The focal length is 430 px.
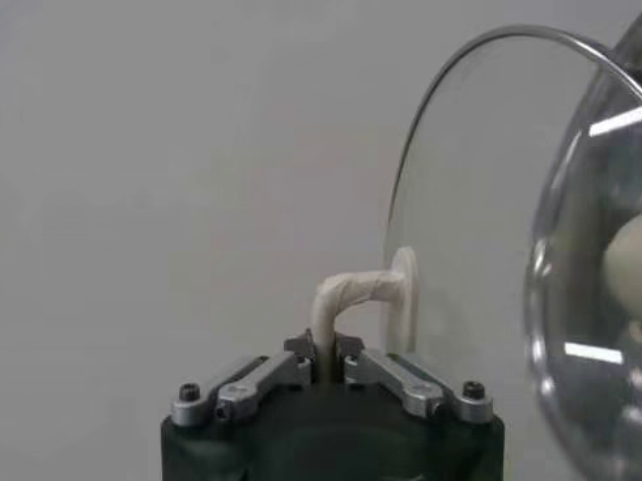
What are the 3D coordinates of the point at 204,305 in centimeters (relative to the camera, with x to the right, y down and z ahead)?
(-15.6, 8.6, 56.6)

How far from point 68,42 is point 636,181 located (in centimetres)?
66.4

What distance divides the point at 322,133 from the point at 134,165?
260 millimetres

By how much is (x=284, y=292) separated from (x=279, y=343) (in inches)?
2.67

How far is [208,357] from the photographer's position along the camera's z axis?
0.560 meters

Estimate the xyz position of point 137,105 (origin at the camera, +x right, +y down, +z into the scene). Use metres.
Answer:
(-0.251, -0.185, 0.573)

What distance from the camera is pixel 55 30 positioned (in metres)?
0.566

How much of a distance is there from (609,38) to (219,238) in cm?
59.8

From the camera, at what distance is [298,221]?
58.2cm

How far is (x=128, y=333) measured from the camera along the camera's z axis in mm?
556

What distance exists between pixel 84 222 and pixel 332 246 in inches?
13.30

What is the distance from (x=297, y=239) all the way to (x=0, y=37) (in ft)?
1.611

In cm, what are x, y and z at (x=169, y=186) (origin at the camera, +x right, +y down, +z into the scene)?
(-20.6, -7.4, 57.2)

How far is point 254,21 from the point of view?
1.945ft

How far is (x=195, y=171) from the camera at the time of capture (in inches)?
22.67

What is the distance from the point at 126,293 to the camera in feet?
1.837

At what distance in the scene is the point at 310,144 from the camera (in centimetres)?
58.8

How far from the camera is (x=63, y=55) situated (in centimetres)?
56.6
